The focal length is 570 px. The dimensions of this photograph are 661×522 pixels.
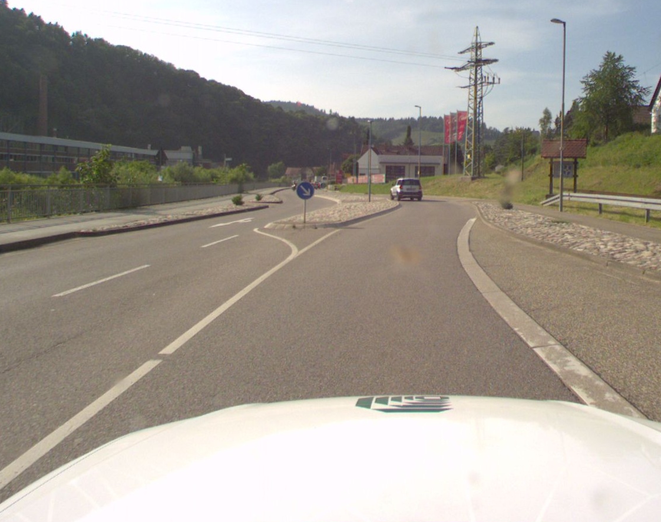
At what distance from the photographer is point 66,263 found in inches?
461

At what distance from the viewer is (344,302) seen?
729cm

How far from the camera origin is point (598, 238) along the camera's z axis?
1207 centimetres

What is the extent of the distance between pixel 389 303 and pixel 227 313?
192 cm

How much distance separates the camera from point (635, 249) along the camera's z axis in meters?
10.3

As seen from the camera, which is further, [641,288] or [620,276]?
[620,276]

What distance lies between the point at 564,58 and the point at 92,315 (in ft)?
72.0

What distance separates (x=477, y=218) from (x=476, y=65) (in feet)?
101

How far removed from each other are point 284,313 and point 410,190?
3368cm

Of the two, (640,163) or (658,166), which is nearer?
(658,166)

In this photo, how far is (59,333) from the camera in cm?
626

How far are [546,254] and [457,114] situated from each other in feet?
166

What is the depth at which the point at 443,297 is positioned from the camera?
24.2ft

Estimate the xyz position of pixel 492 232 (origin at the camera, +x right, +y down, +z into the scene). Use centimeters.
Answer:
(450, -77, 1530)

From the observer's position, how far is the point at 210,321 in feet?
21.5

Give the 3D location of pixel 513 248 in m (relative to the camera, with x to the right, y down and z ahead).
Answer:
(3.94, -0.26, 11.90)

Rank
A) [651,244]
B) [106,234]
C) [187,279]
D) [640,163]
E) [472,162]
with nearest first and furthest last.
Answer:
[187,279]
[651,244]
[106,234]
[472,162]
[640,163]

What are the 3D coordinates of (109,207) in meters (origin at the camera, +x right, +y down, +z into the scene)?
(-10.22, -2.64, 28.30)

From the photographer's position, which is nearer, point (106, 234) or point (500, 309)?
point (500, 309)

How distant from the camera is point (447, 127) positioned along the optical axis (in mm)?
62468

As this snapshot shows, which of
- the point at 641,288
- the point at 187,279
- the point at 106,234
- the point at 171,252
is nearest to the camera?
the point at 641,288

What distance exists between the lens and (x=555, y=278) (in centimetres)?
818

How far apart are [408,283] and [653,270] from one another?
369cm
